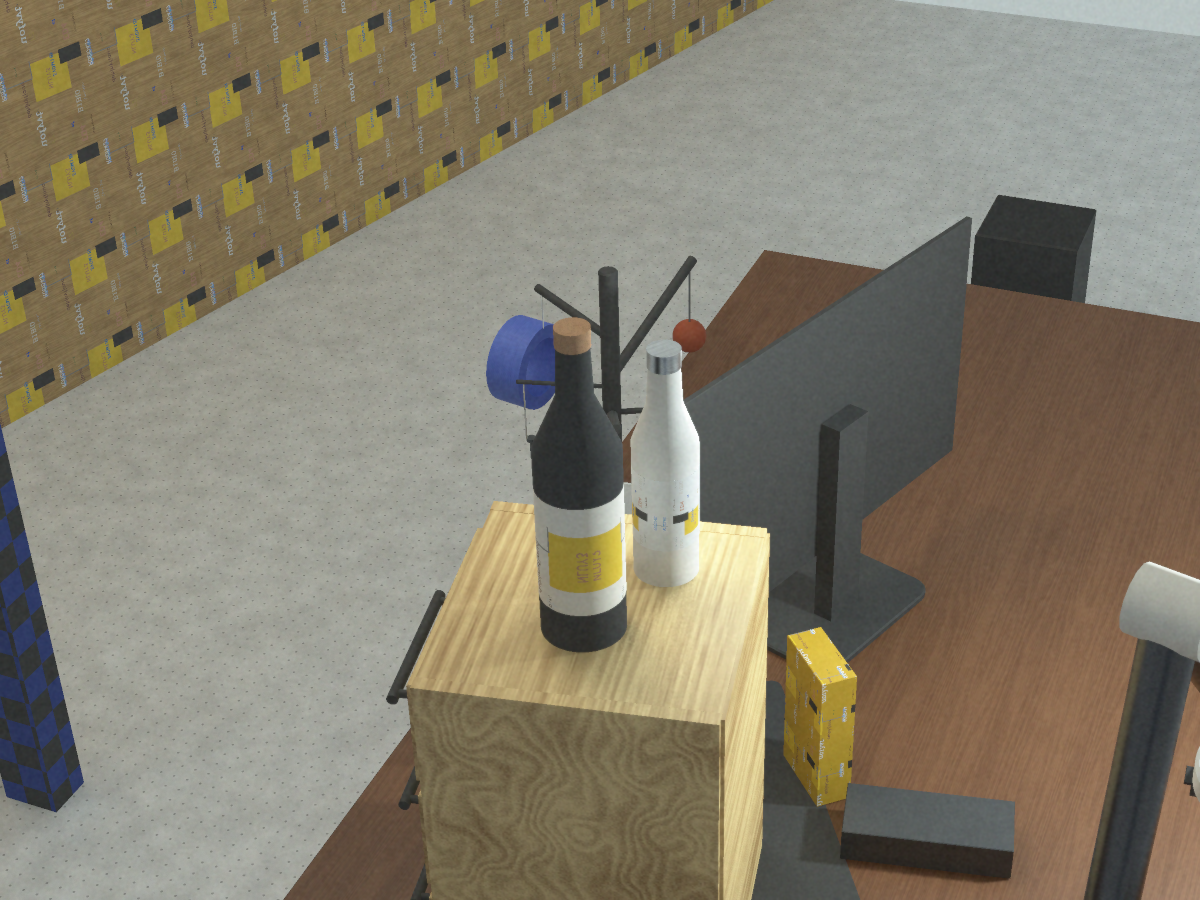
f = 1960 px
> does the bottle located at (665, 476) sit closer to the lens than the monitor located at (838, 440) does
yep
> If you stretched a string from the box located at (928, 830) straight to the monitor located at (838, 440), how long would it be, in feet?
1.5
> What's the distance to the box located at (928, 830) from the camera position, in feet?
6.6
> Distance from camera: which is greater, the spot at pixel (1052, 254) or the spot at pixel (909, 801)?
spot at pixel (1052, 254)
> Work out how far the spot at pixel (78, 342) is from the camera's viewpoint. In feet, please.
14.3
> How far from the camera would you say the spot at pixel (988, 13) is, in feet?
20.1
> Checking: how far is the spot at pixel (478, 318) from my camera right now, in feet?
15.1
